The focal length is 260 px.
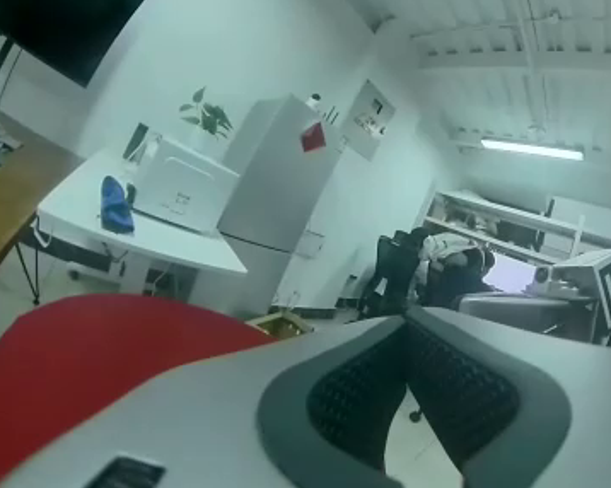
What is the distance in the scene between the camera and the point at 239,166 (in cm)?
142.7

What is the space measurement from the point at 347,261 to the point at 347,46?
2048mm

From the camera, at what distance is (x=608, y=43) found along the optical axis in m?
0.569

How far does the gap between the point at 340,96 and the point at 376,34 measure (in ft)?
2.442

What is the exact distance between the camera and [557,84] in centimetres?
122.6

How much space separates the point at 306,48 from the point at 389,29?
863 millimetres

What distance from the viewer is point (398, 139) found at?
235.8 centimetres

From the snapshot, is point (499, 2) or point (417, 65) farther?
point (417, 65)

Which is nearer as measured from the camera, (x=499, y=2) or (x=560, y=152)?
(x=499, y=2)

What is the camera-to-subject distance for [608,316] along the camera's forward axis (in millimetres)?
133

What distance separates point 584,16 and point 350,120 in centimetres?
198.6

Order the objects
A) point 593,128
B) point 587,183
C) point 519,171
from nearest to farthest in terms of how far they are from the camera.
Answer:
point 593,128 < point 587,183 < point 519,171

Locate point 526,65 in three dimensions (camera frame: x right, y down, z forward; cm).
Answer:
(163.0, -136.2, 116.7)

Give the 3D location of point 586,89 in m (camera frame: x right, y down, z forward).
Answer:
(2.296, -1.242, 1.037)

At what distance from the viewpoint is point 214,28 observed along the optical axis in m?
1.380

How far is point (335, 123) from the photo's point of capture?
193.0 cm

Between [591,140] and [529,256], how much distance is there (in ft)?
5.184

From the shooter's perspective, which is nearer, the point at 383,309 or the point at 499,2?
the point at 499,2

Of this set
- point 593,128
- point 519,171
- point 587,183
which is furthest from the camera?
point 519,171

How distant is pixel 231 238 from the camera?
4.836 ft

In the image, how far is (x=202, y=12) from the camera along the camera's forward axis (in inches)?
51.24

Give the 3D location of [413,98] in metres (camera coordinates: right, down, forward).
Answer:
(1.056, -1.520, 2.230)

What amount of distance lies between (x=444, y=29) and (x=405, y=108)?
87.8 centimetres
